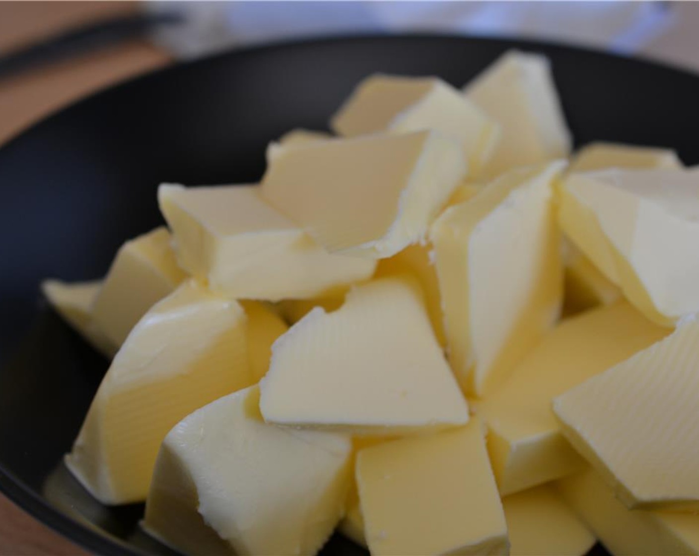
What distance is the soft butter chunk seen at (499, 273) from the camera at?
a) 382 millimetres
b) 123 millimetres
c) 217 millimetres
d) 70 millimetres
c)

